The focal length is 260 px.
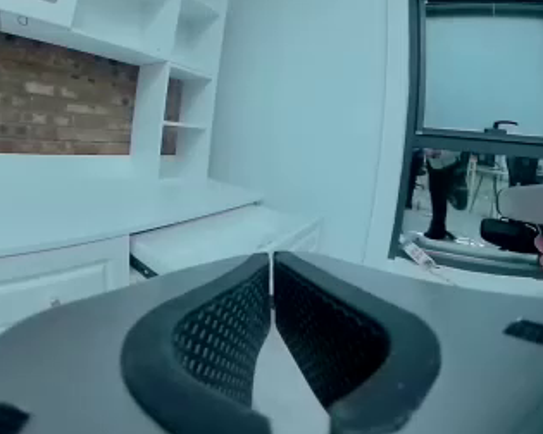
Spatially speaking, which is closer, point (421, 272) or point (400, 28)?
point (400, 28)

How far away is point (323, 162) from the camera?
47.26 inches

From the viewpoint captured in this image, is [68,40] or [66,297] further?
[68,40]

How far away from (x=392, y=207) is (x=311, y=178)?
1.294ft

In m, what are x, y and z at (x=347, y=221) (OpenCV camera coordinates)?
(0.348, 0.028, 1.211)

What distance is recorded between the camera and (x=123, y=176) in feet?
3.17

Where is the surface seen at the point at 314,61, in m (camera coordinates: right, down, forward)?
(0.220, -0.744, 1.095)

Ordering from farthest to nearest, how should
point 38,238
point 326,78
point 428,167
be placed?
point 428,167, point 326,78, point 38,238

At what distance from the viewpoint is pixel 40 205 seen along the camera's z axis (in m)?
0.54

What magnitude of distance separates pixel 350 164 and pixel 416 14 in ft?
2.88

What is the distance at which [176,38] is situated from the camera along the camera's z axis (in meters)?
1.02

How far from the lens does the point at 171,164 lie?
47.99 inches

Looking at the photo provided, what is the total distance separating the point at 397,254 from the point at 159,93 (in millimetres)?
1364

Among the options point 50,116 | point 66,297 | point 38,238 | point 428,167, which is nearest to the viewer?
point 38,238

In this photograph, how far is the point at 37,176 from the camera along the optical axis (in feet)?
2.34

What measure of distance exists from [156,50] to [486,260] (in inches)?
74.09

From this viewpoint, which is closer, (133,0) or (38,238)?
(38,238)

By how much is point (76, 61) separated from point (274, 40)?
0.98 metres

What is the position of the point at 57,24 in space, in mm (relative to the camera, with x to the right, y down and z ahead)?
(-613, -486, 459)

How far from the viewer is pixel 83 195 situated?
2.246 feet

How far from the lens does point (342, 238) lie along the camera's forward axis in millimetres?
1241

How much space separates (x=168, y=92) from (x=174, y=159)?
0.35 m

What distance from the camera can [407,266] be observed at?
1.26 meters
